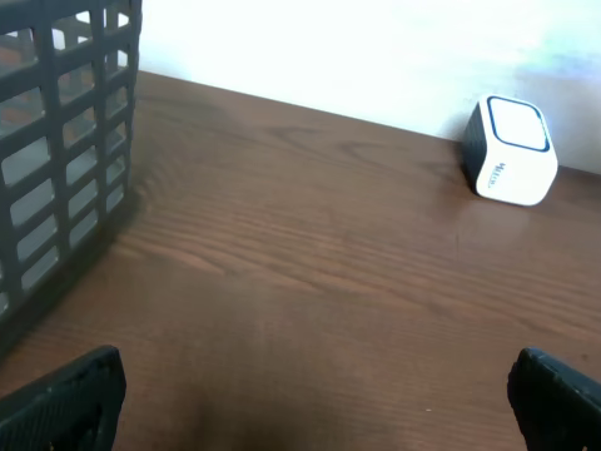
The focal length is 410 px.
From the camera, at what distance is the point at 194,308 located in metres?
0.281

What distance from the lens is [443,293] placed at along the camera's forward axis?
337 millimetres

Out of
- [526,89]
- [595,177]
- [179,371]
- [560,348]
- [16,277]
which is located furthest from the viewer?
[595,177]

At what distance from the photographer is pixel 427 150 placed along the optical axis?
548 millimetres

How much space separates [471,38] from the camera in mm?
511

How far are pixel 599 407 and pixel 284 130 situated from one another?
1.573 feet

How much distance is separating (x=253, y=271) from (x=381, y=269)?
0.357 feet

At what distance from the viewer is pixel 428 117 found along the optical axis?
579mm

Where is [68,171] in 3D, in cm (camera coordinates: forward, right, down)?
(22.2, -12.5, -2.9)

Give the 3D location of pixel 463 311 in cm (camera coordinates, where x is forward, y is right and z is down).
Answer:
(32.6, 13.3, 7.0)

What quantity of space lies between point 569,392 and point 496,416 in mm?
220

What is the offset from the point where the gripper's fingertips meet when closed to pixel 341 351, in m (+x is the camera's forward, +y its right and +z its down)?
(0.180, 0.025, 0.051)

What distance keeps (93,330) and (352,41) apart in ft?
1.495

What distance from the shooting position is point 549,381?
79 millimetres

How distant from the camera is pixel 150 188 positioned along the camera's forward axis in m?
0.376

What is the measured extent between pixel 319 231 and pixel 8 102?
0.825 feet

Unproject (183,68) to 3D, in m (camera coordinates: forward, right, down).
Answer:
(0.576, -0.164, -0.221)

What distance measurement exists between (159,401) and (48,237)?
0.351ft

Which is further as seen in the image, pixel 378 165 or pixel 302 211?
pixel 378 165

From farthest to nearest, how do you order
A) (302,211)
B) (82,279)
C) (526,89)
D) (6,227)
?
(526,89) > (302,211) > (82,279) > (6,227)

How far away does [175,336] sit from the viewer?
0.261 metres

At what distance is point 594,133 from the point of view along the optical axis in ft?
1.863

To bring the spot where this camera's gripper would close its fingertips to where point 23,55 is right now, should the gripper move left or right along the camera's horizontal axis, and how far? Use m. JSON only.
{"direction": "left", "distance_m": 0.112}

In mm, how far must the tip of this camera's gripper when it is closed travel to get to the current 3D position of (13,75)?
154

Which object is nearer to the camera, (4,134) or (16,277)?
(4,134)

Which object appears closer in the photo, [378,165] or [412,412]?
[412,412]

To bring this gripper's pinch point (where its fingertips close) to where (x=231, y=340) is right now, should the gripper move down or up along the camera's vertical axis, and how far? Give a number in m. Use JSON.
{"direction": "down", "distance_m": 0.041}
